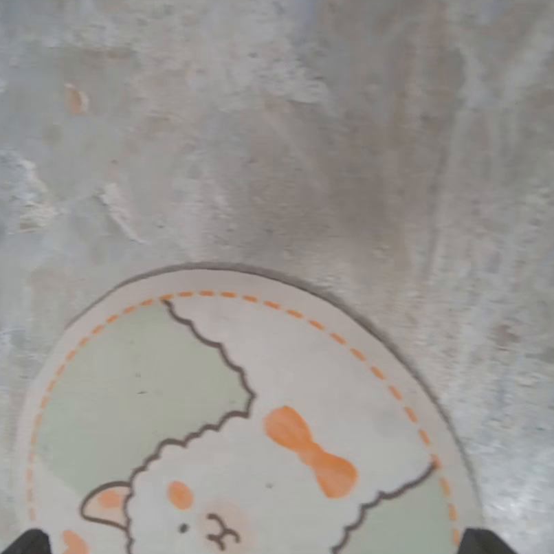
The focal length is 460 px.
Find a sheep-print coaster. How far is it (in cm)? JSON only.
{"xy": [242, 477], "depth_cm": 17.1}
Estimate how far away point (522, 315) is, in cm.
14.0
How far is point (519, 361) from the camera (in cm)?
14.2
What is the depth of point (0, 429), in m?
0.200
